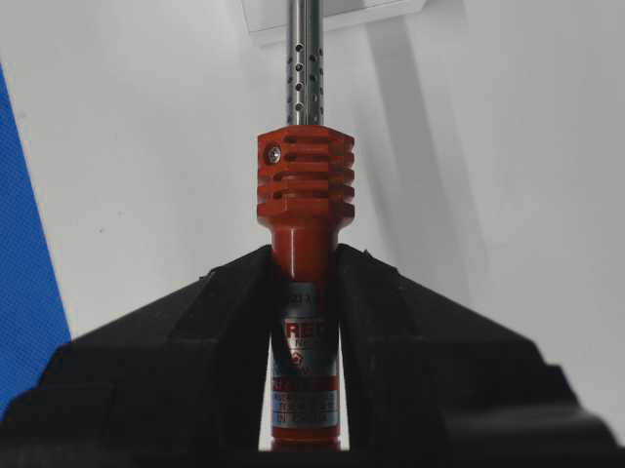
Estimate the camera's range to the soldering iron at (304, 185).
15.0 cm

